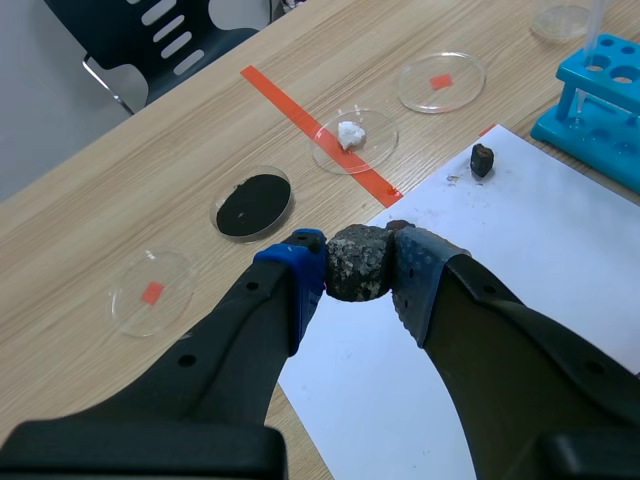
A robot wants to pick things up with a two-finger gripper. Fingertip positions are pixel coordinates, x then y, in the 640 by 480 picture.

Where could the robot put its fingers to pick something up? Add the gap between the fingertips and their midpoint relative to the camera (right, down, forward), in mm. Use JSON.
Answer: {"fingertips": [[331, 141], [374, 135]], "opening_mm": 46, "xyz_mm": [30, -114, 409]}

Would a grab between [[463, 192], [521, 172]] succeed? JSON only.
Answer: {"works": false, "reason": "misses"}

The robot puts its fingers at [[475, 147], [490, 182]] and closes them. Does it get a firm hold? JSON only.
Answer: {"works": true}

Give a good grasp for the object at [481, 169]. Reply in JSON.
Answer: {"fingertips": [[459, 170], [504, 158]]}

